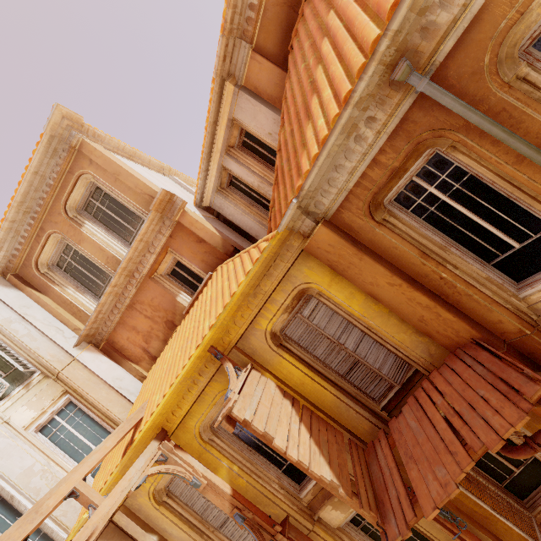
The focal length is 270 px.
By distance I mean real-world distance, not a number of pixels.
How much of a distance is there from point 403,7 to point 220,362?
6.12 metres

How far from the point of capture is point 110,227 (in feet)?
29.4

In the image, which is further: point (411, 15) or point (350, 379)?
point (350, 379)

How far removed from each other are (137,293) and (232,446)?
209 inches

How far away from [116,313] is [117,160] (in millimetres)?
4915

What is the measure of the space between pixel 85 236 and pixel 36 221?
1715mm

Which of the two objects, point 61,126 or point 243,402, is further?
point 61,126

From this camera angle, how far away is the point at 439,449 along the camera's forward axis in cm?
411

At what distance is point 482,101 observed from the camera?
311 centimetres

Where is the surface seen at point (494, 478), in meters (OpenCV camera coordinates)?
(4.93, 4.57, 5.96)

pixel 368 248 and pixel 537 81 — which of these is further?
pixel 368 248

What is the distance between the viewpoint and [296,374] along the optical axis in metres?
5.82

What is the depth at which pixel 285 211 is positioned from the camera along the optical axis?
15.7 ft

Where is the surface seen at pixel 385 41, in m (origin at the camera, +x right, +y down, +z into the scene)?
(1.19, -2.38, 2.82)

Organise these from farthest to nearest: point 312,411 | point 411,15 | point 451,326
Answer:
point 312,411, point 451,326, point 411,15

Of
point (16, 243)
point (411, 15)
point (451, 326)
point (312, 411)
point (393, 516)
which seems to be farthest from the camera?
point (16, 243)

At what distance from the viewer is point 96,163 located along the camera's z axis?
830 cm

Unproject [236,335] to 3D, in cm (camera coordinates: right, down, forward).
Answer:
(-73, 138, 577)

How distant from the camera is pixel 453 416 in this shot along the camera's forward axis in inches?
167

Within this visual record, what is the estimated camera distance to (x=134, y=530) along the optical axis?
22.1 ft

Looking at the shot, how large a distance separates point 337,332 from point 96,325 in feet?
24.9

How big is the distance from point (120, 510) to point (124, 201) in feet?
27.4

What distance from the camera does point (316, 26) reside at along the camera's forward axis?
468 centimetres
